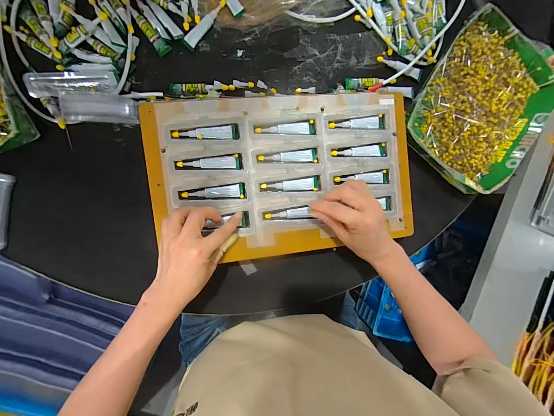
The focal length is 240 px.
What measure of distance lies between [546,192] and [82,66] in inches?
30.84

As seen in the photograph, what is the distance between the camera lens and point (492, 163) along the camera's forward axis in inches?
16.48

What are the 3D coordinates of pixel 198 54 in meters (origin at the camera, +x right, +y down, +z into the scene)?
(-0.116, -0.226, 0.348)

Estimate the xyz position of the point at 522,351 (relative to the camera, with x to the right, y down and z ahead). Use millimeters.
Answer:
(478, 279, 458)

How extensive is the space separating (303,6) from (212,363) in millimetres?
508

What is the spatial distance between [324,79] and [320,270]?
0.313 meters

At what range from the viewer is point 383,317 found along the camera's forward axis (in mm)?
616

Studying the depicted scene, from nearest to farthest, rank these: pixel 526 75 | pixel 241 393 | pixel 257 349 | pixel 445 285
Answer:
pixel 241 393 → pixel 257 349 → pixel 526 75 → pixel 445 285

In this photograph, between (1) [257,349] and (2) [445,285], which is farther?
(2) [445,285]

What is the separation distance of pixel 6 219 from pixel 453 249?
1.014 m

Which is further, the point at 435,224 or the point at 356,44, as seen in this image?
the point at 435,224

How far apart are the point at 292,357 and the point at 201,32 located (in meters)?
0.441

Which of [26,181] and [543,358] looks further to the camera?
[543,358]

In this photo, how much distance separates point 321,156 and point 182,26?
0.272 m

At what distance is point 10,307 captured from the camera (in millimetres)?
438

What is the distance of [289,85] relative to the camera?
37.0 cm

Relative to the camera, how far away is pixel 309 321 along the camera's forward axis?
32.8 centimetres

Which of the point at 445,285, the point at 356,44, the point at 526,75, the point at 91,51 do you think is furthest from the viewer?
the point at 445,285

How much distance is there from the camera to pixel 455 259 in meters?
0.751

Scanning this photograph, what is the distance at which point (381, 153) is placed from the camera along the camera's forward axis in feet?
1.198

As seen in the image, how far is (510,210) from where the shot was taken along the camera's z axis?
0.441 metres

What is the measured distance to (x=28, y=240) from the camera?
1.053 ft

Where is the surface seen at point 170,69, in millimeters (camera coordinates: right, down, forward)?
(-155, -202, 344)
